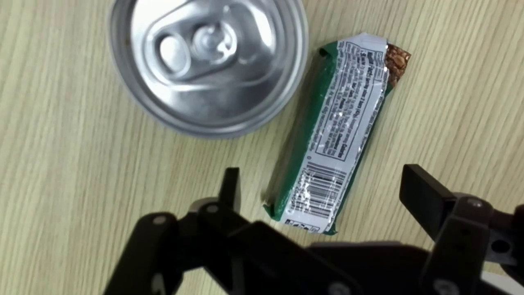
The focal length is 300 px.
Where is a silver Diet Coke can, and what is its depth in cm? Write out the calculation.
Location: (213, 98)
Edges: (118, 69), (303, 69)
Size in pixels = 303 − 118 = 185 px
Actual size ≈ 5.2 cm
Depth = focal length × actual size ÷ size in pixels = 300 × 5.2 ÷ 185 = 8.4 cm
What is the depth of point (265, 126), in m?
0.194
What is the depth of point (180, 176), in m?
0.198
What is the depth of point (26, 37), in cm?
17.4
